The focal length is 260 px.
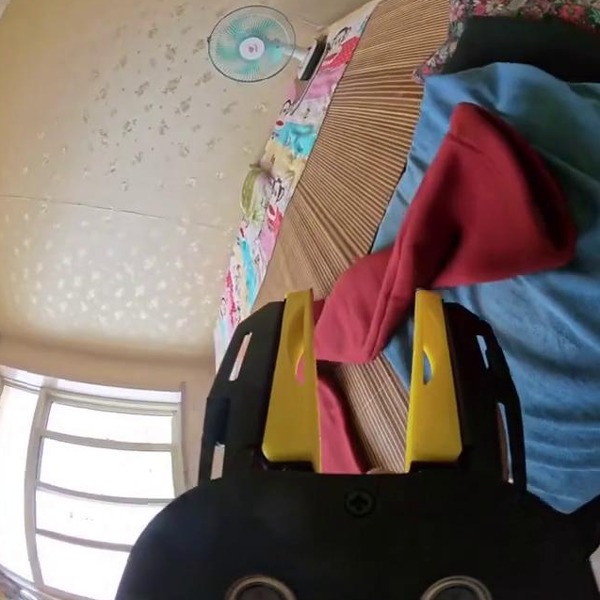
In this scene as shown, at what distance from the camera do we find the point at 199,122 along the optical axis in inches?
68.82

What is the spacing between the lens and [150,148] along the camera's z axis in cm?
177.5

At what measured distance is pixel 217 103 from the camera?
66.13 inches

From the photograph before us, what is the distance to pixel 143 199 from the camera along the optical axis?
2014mm

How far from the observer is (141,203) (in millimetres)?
2036

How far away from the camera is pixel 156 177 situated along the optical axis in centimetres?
193.5

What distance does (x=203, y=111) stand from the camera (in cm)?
170.3
